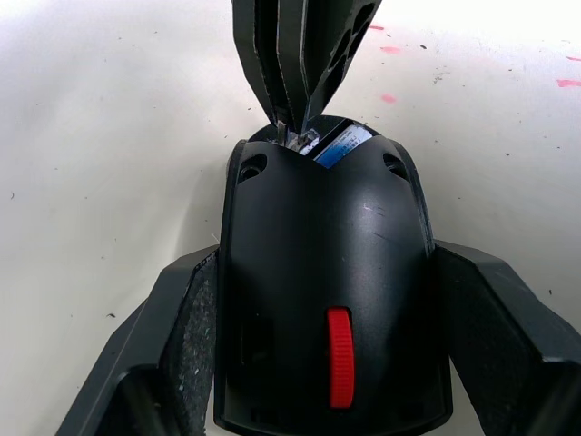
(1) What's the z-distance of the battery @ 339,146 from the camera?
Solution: Around 10.7 cm
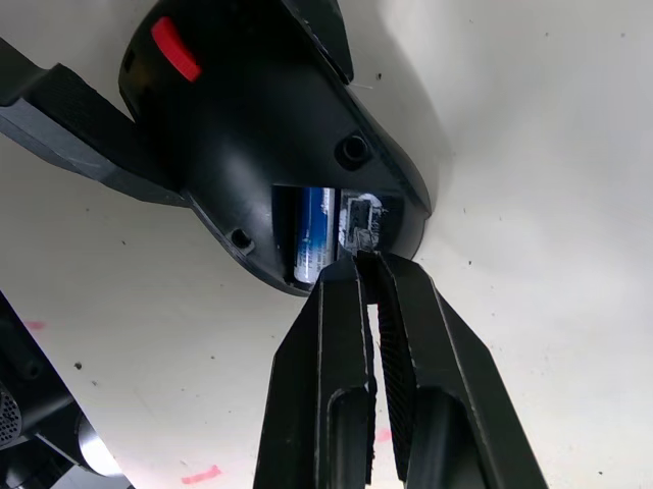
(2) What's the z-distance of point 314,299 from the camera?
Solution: Around 7.7 cm
